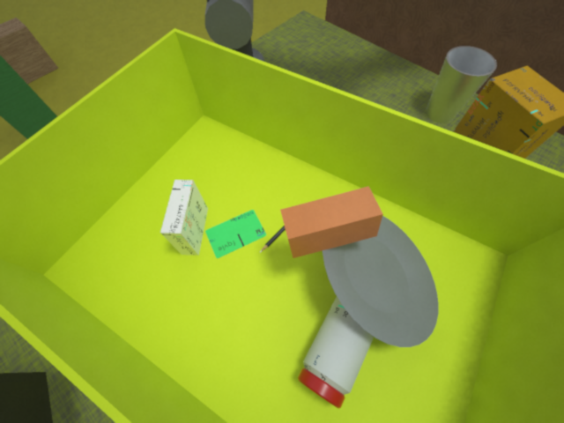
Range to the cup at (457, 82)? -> 478 mm
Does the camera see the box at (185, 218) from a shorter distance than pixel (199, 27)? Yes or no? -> Yes
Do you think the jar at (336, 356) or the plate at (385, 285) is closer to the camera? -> The jar
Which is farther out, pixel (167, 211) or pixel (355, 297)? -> Pixel (167, 211)
